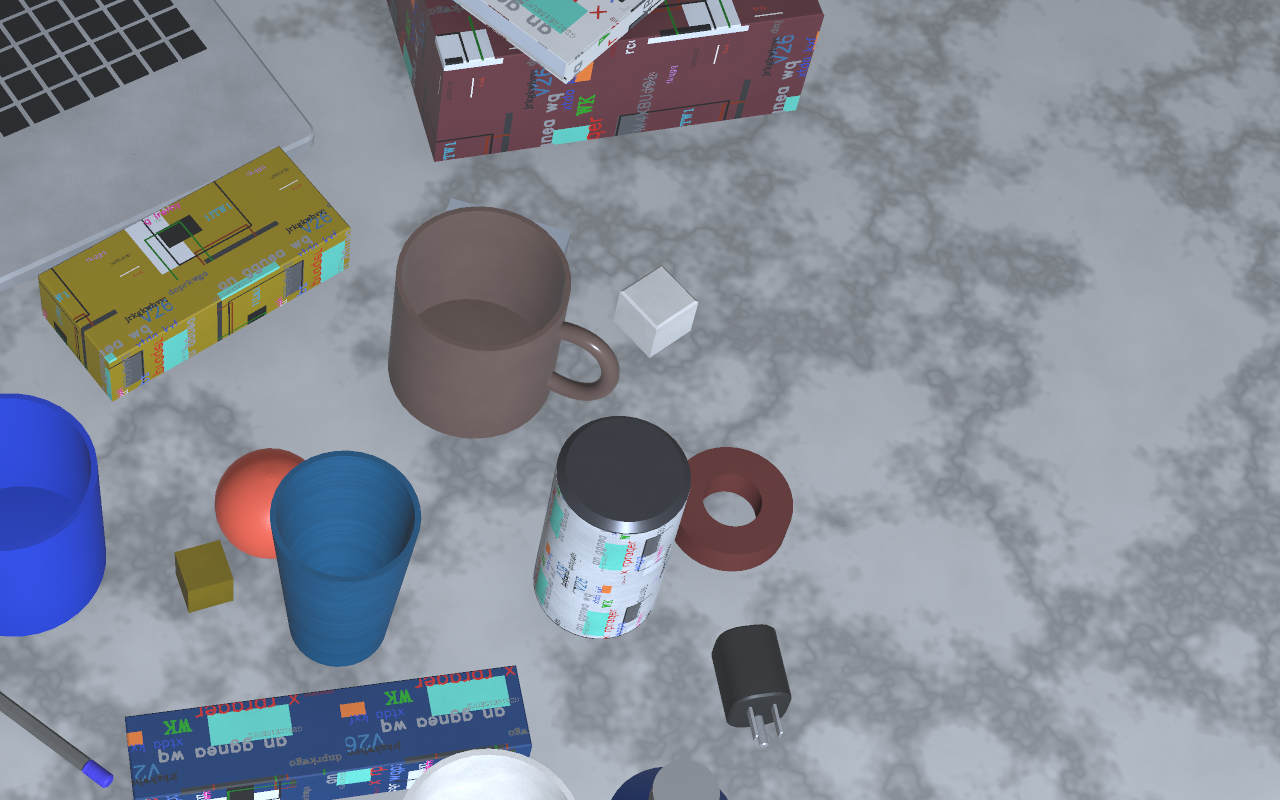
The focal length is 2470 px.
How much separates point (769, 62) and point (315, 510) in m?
0.408

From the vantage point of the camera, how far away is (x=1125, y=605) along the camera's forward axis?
1.337 metres

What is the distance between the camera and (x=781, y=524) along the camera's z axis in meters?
1.312

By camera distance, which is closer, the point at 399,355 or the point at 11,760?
the point at 11,760

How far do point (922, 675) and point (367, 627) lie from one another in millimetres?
296

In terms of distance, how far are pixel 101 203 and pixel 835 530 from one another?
1.456ft

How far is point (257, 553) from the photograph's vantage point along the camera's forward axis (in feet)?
4.114

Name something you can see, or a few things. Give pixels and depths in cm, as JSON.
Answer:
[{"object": "box", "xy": [325, 739], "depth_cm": 119.6}, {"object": "plug", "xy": [751, 679], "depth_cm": 124.0}]

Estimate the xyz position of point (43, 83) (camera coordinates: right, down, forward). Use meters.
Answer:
(-0.340, -0.180, 1.408)

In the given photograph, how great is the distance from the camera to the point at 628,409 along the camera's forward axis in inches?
53.54

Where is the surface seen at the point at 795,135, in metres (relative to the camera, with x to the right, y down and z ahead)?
(0.093, -0.158, 1.478)

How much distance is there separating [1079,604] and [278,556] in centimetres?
44.0

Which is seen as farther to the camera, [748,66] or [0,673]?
[748,66]

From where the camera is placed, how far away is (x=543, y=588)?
1.268 metres

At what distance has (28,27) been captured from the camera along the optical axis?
56.17 inches

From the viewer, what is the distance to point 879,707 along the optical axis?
1.284 meters

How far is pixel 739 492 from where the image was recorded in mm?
1338

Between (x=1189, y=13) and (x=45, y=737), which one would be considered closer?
(x=45, y=737)
